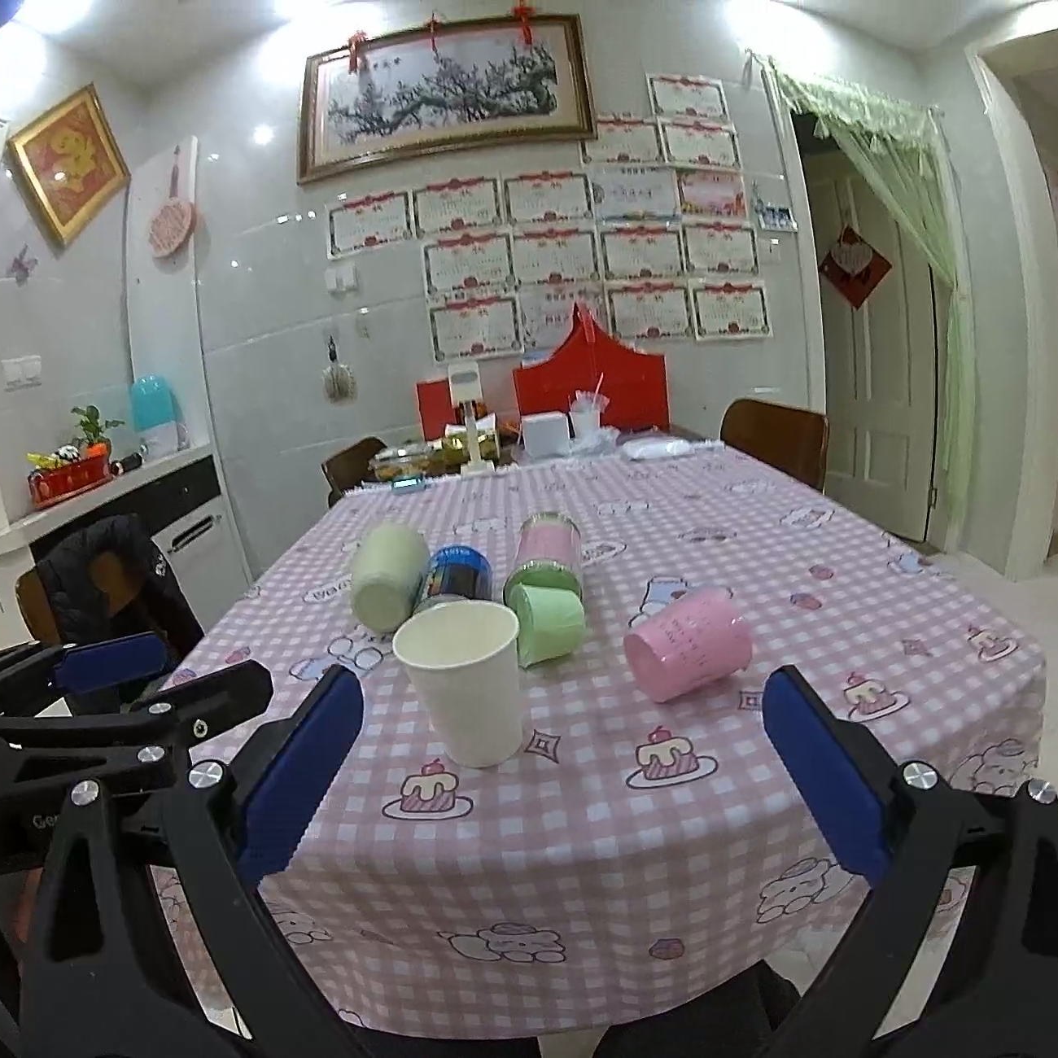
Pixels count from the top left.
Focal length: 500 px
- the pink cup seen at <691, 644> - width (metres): 0.059
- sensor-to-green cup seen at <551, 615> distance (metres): 0.366
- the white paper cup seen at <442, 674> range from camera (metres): 0.248
